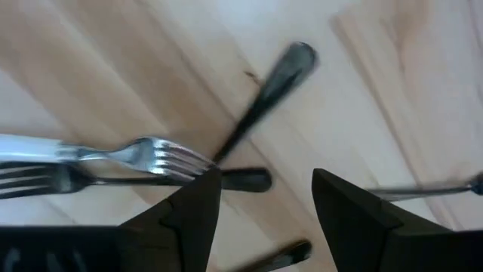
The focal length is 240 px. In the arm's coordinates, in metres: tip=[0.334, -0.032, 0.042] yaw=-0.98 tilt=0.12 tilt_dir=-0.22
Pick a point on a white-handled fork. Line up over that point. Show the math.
White-handled fork: pixel (83, 152)
Going straight down, the gripper lands at: (254, 145)
Offset right in the image ~ -0.101 m
Offset up in the image ~ 0.000 m
Image right, in the arm's axes = (cos(yaw), sin(yaw)) = (cos(-0.98), sin(-0.98)) = (0.557, -0.830)
Image up, in the arm's axes = (-sin(yaw), cos(yaw)) = (0.830, 0.557)
Move = offset right * image right + offset up * image up = -0.101 * (0.557, -0.830) + 0.000 * (0.830, 0.557) = (-0.056, 0.084) m
New position = tip + move = (0.334, -0.032) + (-0.056, 0.084) = (0.278, 0.052) m
Distance to move = sqrt((-0.056)**2 + 0.084**2) = 0.101 m
Lined up already (within 0.02 m)? 0.101 >= 0.02, so no
